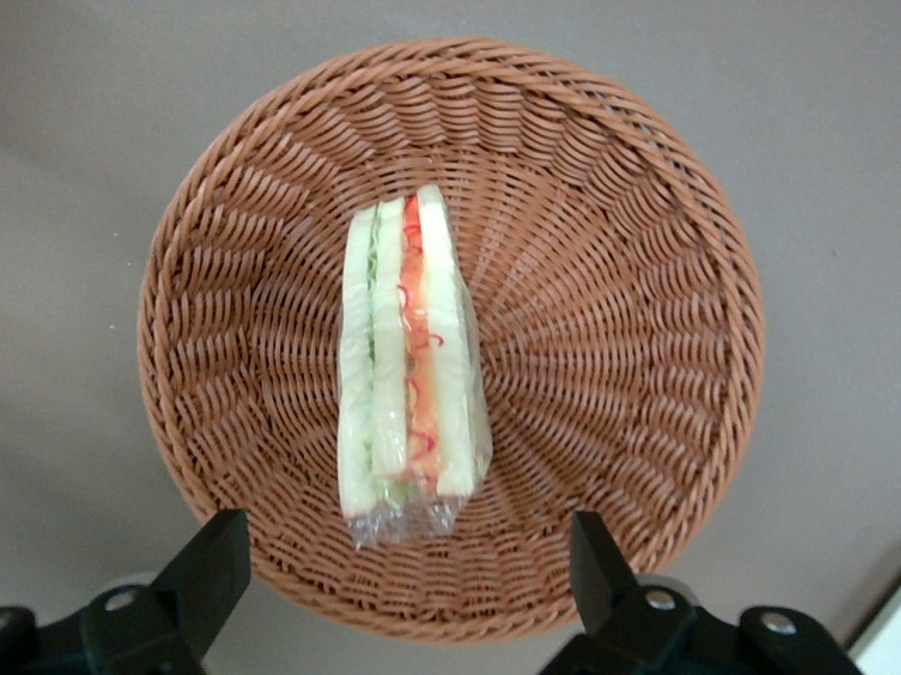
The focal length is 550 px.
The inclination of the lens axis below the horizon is 78 degrees.
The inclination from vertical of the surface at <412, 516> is 76 degrees.
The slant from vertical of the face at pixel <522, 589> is 32 degrees.
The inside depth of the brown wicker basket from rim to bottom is 4.6 cm.
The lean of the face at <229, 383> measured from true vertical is 29 degrees.
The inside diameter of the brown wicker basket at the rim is 27.2 cm.
